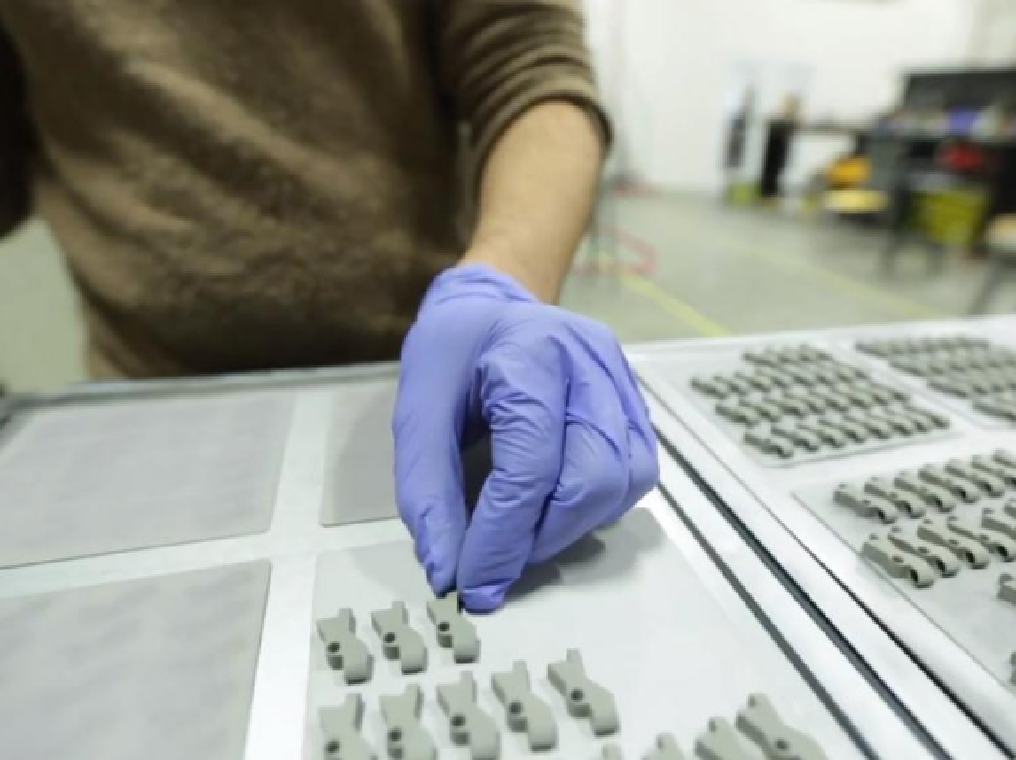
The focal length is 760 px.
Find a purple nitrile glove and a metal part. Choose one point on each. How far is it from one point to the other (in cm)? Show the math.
Purple nitrile glove: pixel (527, 424), depth ~ 35.3 cm
Metal part: pixel (525, 707), depth ~ 27.4 cm
Gap in the image plane ~ 9.8 cm
Depth gap = 35.3 - 27.4 = 7.9 cm
Total distance = sqrt(gap in the image plane**2 + depth gap**2) = sqrt(9.8**2 + 7.9**2) = 12.6 cm
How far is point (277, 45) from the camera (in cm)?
49.2
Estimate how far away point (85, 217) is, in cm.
52.5
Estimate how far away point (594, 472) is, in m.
0.35
